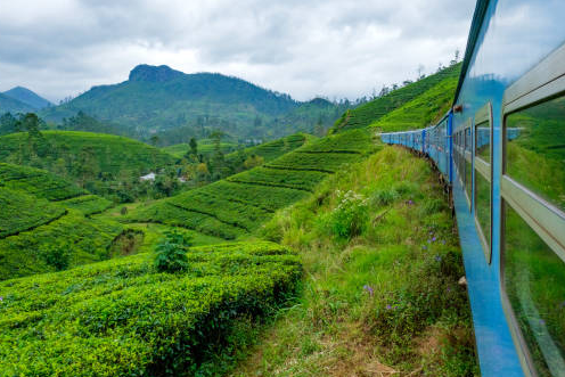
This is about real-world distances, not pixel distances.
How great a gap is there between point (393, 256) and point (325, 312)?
4.37ft

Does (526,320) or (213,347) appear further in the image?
(213,347)

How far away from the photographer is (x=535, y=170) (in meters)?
0.92

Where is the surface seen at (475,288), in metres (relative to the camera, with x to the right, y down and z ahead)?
(1.21, 0.63, 2.23)

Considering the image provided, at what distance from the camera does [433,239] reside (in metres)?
4.65

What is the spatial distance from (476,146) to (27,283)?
688cm

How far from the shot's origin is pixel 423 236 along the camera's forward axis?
5189 millimetres

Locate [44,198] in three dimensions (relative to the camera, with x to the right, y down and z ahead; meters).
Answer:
(-28.05, 1.21, 42.67)

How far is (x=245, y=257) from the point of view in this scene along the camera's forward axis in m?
5.87

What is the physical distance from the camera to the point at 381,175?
1133cm

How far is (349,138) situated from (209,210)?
1778 cm

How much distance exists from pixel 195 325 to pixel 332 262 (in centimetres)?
239

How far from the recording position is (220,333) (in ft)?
13.8

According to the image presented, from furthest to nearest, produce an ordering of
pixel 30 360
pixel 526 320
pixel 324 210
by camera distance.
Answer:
pixel 324 210 → pixel 30 360 → pixel 526 320

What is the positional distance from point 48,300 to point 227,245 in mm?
3632

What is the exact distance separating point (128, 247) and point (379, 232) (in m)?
32.1

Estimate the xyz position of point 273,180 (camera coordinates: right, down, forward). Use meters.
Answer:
(-0.94, -0.89, 40.22)

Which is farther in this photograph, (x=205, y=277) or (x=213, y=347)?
(x=205, y=277)

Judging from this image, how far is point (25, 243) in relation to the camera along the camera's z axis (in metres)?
28.4

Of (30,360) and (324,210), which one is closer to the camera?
(30,360)

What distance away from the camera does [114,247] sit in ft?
107

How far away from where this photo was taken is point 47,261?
68.5 feet

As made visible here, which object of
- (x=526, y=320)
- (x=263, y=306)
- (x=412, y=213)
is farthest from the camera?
(x=412, y=213)
